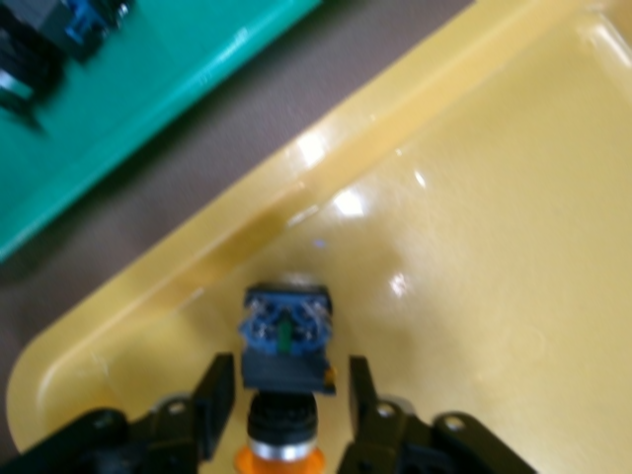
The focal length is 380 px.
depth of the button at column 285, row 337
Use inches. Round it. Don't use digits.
six inches

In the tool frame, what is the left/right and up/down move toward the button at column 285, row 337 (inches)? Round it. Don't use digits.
left: zero inches and up: one inch

